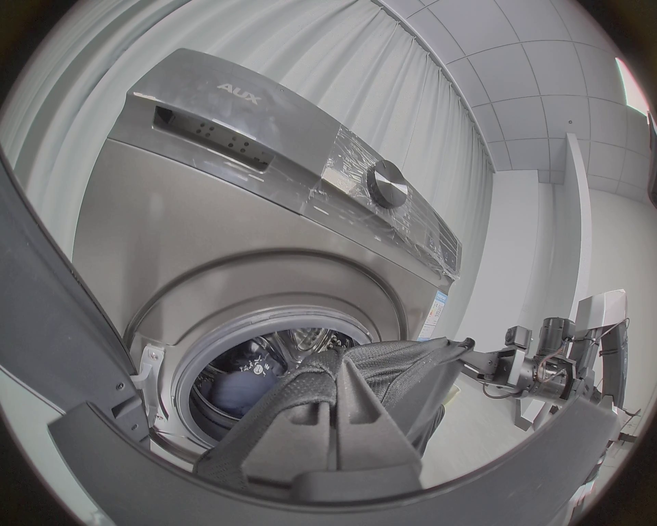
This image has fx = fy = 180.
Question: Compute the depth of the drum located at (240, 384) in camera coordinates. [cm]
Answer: 33 cm.

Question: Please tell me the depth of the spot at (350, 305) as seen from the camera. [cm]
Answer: Estimated at 23 cm.

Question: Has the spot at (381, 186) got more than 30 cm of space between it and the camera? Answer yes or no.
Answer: no

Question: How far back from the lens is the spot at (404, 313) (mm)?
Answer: Roughly 276 mm.

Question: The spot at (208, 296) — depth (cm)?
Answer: Depth: 15 cm.

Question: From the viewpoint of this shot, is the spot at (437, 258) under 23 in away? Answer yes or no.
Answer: yes

